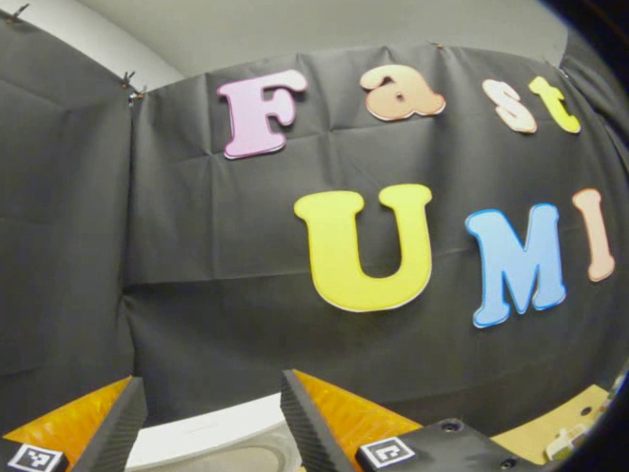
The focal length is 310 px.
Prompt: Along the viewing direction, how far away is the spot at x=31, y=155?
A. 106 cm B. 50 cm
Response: B

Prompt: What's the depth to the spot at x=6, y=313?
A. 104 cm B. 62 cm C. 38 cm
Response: C

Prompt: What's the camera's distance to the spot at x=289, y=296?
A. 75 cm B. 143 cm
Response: A

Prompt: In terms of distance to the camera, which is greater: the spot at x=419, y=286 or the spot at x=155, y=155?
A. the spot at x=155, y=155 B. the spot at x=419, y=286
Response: A

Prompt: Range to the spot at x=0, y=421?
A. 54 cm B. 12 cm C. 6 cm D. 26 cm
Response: D

